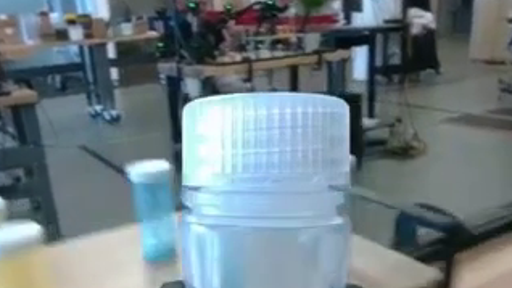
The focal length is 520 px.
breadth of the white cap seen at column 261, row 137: 1.5 cm
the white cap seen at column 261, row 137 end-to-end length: 3.1 cm
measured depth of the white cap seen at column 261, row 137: 9.2 cm
